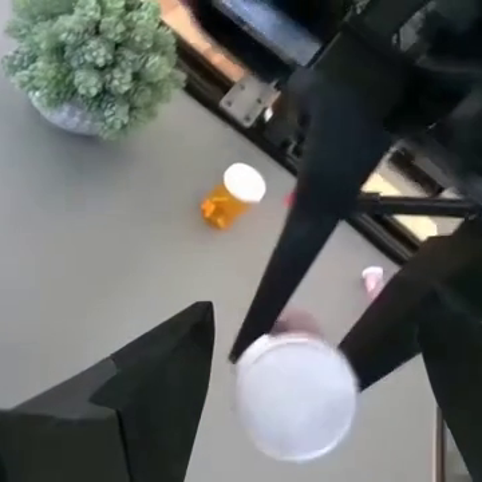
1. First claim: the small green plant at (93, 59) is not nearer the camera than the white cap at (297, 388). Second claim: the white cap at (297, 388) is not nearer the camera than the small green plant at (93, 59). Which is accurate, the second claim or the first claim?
the first claim
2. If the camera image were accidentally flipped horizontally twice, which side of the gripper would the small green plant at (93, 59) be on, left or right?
left
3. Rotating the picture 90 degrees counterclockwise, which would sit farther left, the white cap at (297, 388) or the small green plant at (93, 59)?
the small green plant
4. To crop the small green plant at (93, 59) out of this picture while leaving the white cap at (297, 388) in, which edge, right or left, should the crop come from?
left
